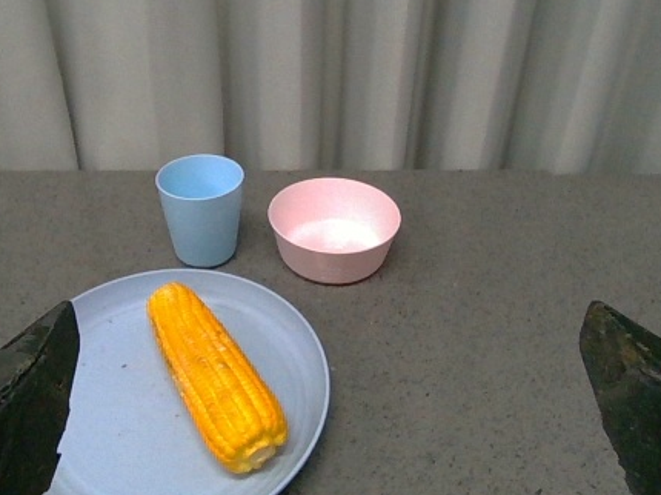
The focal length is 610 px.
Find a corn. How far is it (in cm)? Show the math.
Pixel: (232, 406)
Edge pixels: (182, 395), (244, 354)
Size in pixels = √((244 − 182)² + (395 − 354)²) = 74 px
True size ≈ 4.7 cm
Depth = focal length × true size / size in pixels = 610 × 4.7 / 74 = 38.7 cm
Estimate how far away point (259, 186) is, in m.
0.694
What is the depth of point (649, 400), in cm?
8.2
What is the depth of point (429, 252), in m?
0.580
